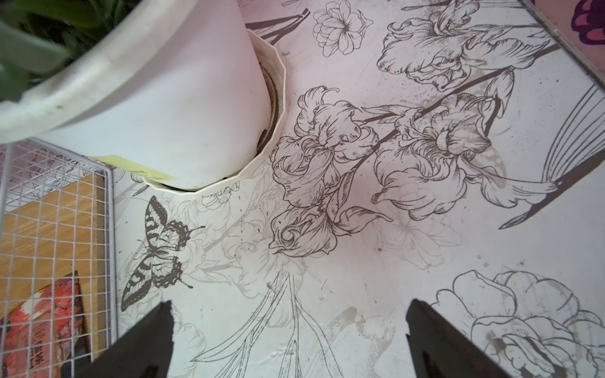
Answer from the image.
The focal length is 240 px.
The distance from the camera to the white plant pot at pixel column 174, row 115 comes out to 4.8 inches.
The white plant pot at pixel column 174, row 115 and pixel column 341, row 329 are 6.4 inches apart.
The distance of pixel column 297, row 217 from pixel column 4, row 126 is about 6.3 inches.
Depth comparison of pixel column 341, row 329 and pixel column 368, row 73: the farther is pixel column 368, row 73.
Between pixel column 297, row 217 and pixel column 117, row 97, the object deeper in the scene is pixel column 297, row 217.
